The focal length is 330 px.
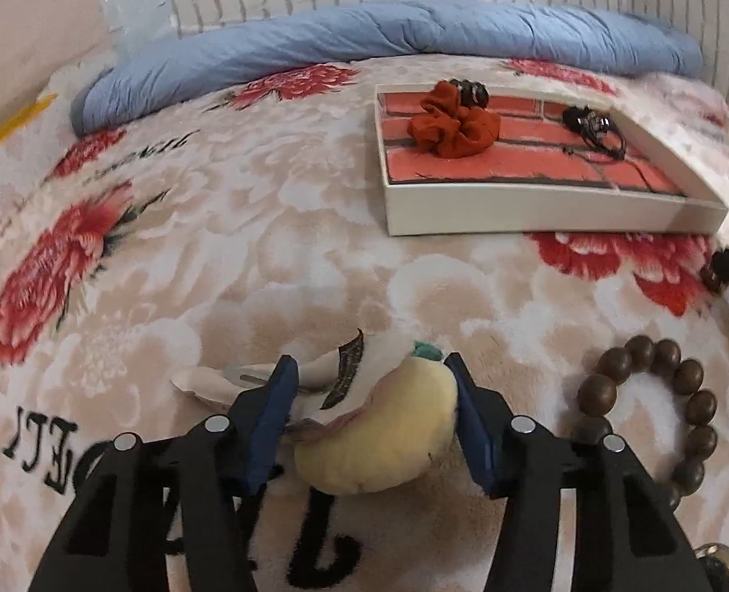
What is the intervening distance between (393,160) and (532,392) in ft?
0.67

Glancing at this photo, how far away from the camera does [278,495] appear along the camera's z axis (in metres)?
0.11

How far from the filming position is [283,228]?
20.7 cm

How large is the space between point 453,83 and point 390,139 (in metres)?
0.10

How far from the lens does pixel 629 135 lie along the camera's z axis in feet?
0.89

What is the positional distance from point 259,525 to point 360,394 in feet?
0.23

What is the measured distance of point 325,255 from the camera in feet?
0.61

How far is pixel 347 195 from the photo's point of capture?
0.22 m

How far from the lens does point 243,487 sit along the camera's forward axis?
64mm

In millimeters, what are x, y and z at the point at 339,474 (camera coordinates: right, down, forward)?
(-8, 55, 89)

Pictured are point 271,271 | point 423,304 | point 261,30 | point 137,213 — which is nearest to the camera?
point 423,304

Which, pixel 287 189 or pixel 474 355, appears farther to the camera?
pixel 287 189

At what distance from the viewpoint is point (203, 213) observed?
235 mm

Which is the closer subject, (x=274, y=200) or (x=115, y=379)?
(x=115, y=379)

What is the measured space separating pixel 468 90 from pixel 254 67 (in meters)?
0.55

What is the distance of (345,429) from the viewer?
0.304ft

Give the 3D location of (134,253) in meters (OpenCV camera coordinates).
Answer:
(-0.184, -0.031, 0.213)

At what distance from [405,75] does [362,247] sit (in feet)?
1.45

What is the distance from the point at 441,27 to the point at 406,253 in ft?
2.27

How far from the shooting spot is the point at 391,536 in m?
0.09

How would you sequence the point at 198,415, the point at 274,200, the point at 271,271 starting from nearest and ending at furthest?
the point at 198,415 < the point at 271,271 < the point at 274,200

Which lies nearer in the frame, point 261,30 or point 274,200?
point 274,200

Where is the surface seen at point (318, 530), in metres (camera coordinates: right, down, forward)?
(-0.017, 0.087, 0.098)
